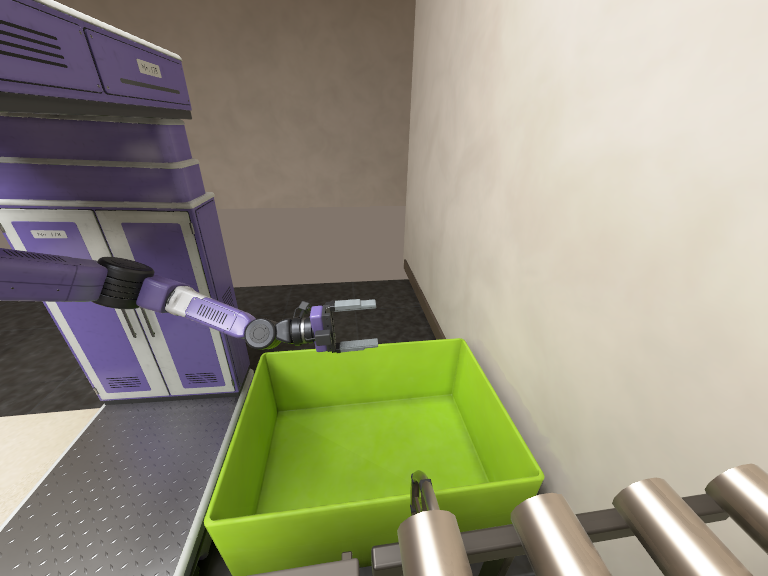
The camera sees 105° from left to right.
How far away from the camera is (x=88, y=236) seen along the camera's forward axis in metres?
0.821

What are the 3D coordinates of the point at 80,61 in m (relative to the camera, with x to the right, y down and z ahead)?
(-0.488, -0.364, 0.474)

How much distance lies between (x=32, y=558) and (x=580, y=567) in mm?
1239

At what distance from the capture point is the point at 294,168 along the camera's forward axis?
4532 mm

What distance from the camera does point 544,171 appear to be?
80.5 cm

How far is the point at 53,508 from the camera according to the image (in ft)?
2.703

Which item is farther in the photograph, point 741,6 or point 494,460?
point 494,460

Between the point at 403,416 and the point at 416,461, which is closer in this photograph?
the point at 416,461

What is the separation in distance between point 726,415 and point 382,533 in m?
0.778

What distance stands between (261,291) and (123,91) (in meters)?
1.879

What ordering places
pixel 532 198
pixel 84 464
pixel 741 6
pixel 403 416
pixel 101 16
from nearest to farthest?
pixel 741 6 < pixel 532 198 < pixel 84 464 < pixel 403 416 < pixel 101 16

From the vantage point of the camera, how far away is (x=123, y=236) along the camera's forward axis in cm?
83.3

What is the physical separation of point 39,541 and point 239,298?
1.601 metres

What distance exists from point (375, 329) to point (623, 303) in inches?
57.05

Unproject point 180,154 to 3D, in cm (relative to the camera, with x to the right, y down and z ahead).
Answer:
(-56.3, -36.9, 81.6)

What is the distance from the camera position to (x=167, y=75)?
714 mm

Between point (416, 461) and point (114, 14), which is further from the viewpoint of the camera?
point (114, 14)

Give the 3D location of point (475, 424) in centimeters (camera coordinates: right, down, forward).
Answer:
(36.6, 54.6, 117.9)

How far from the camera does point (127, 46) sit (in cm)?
58.0

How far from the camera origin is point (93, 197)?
2.582ft

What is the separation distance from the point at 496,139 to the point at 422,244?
43.40 inches

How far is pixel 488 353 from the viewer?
118.6cm

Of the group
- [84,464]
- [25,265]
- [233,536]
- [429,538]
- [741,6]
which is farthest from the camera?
[84,464]
